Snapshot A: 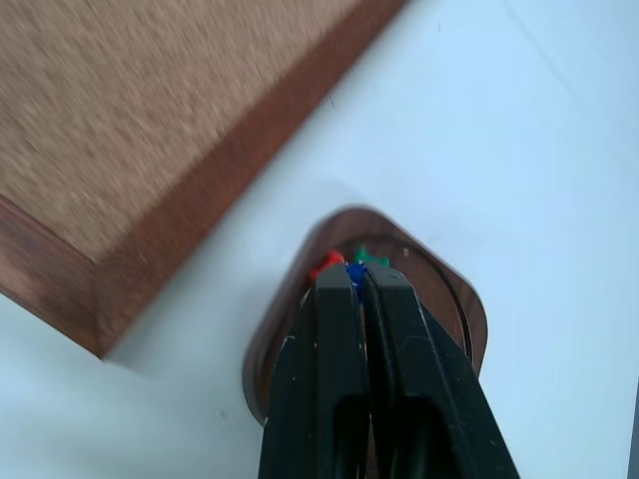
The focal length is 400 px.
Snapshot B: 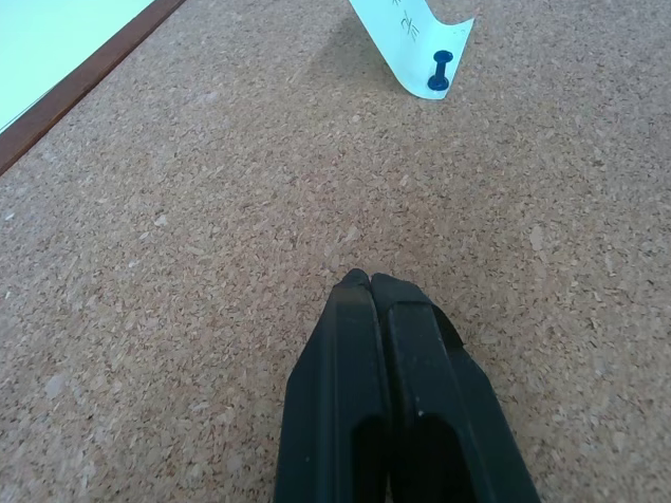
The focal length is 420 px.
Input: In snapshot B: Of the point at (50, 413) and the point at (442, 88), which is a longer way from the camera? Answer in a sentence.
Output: The point at (442, 88) is deeper.
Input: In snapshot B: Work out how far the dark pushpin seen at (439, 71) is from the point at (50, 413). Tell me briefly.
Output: roughly 15.8 centimeters
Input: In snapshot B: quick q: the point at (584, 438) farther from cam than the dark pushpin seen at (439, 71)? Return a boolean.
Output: false
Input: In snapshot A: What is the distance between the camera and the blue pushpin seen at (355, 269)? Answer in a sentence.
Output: It's 9.1 centimeters away.
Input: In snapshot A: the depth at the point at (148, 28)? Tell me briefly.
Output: 12.3 centimeters or so.
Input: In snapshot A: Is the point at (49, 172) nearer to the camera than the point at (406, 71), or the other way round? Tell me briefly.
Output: Looks like the point at (49, 172).
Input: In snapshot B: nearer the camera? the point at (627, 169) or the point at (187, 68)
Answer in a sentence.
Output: I'd say the point at (627, 169).
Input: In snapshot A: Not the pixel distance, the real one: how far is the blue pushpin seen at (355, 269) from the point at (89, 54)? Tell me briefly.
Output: 9.9 centimeters
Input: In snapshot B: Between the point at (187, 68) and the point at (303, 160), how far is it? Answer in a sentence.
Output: I'd say 9.0 centimeters.
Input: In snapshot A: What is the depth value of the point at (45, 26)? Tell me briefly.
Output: Roughly 10.8 centimeters.
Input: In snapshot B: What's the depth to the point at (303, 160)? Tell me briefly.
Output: About 13.9 centimeters.
